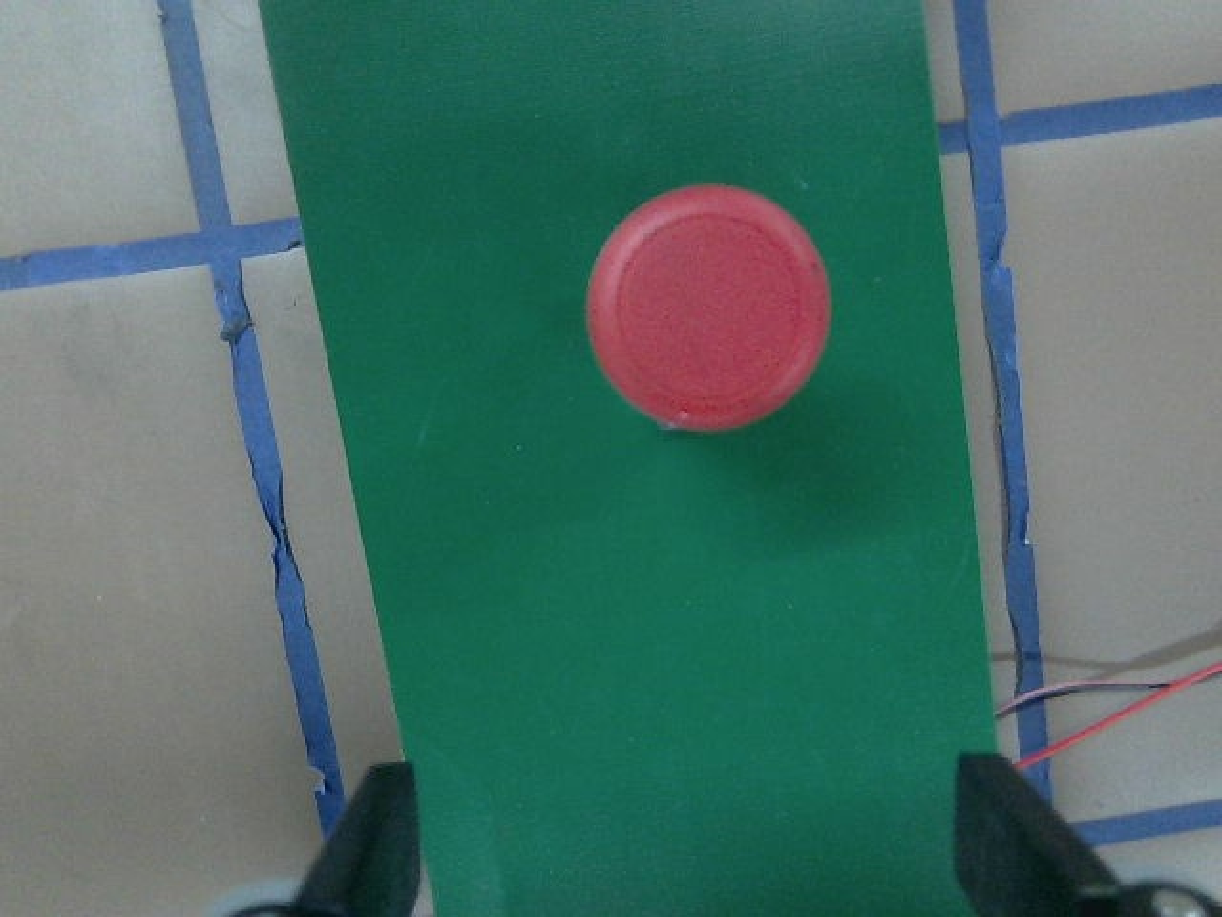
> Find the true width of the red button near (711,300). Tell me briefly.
5 cm, roughly.
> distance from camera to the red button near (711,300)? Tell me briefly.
Around 17 cm.
